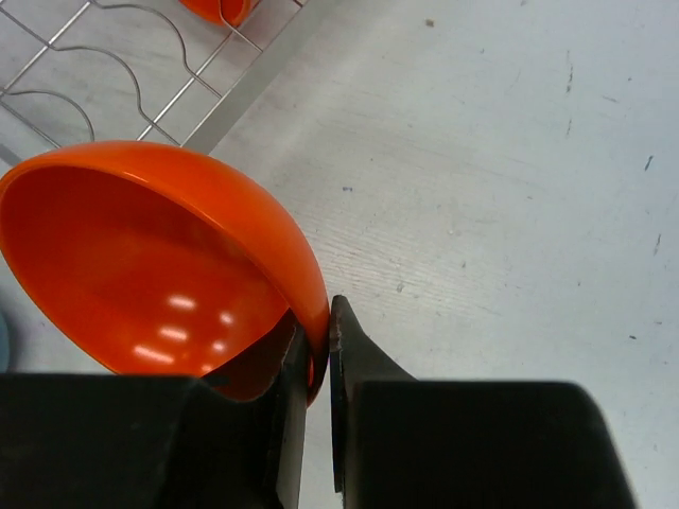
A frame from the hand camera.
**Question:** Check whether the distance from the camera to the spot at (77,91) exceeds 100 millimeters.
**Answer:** Yes

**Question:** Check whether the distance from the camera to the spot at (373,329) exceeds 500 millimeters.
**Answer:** No

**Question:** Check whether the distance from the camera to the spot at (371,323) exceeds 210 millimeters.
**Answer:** Yes

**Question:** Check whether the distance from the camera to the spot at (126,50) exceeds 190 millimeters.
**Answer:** Yes

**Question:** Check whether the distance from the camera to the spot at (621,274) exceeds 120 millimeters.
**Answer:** Yes

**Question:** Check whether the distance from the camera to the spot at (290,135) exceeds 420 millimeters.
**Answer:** No

